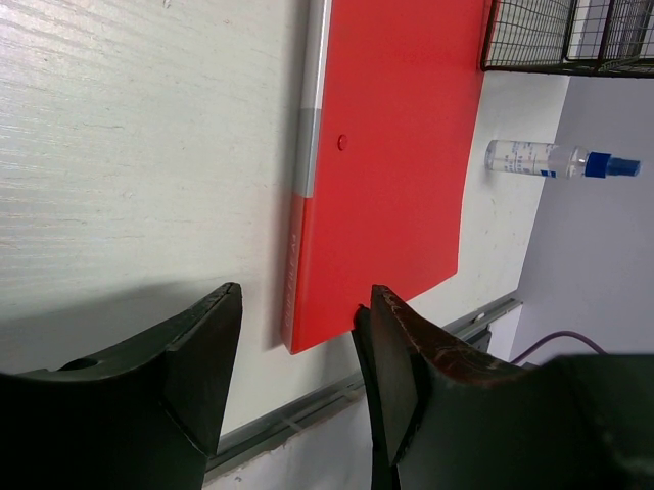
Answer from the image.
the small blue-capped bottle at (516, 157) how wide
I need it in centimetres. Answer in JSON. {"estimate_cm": 3.0}
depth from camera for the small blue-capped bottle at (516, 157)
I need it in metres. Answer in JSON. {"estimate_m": 0.400}
